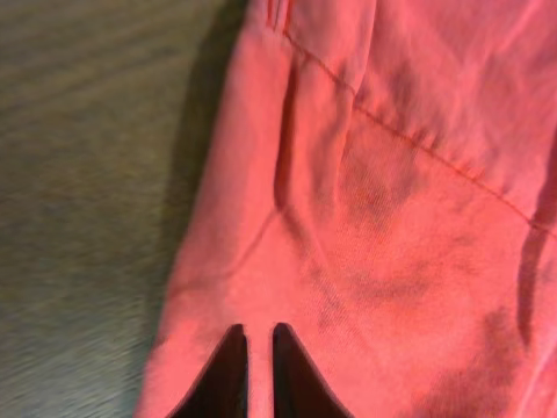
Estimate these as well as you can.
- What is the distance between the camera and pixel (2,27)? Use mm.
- about 116 mm
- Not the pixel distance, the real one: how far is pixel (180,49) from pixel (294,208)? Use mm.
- about 66 mm
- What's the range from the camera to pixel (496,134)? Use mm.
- about 140 mm
